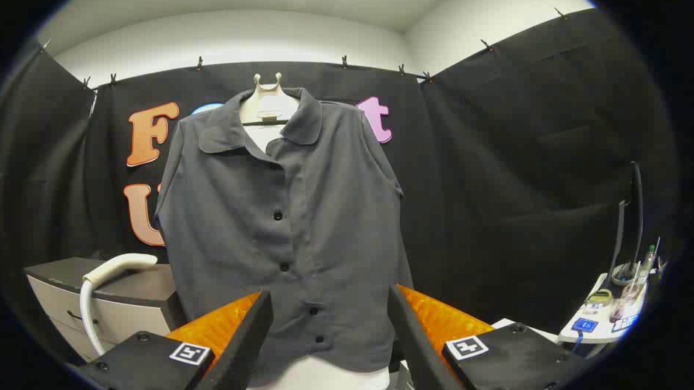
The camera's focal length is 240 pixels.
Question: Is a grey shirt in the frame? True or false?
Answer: True

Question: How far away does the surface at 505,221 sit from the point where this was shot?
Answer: About 980 millimetres

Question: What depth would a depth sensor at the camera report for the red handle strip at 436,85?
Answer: No red handle strip visible

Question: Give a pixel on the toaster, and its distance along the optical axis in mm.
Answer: Can't see any toaster

